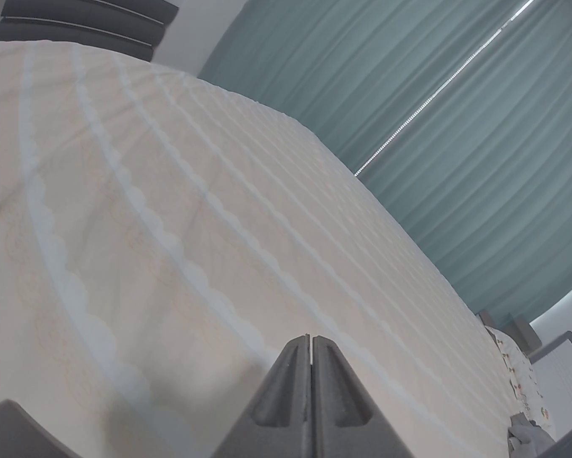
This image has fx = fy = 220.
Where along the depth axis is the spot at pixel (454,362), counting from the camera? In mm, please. 337
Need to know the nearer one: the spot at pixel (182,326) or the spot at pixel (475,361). spot at pixel (182,326)
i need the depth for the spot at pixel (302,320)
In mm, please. 196
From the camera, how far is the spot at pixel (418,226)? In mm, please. 1210
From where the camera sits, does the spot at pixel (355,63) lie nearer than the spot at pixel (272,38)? yes
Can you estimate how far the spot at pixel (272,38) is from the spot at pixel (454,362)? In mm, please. 2014
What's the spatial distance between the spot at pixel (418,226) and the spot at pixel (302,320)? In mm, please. 1296
